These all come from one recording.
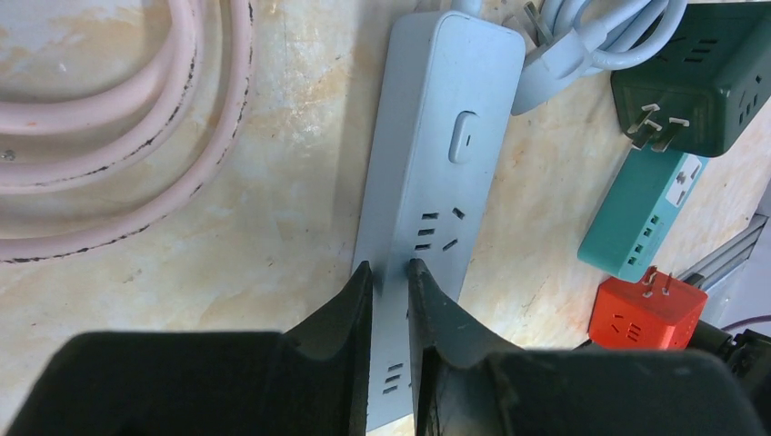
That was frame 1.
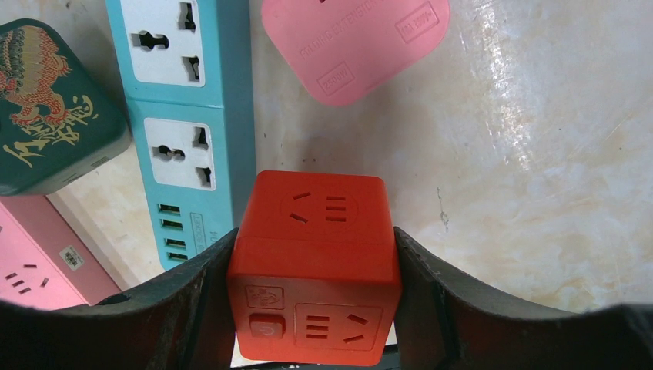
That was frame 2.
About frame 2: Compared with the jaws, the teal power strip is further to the left in the image.
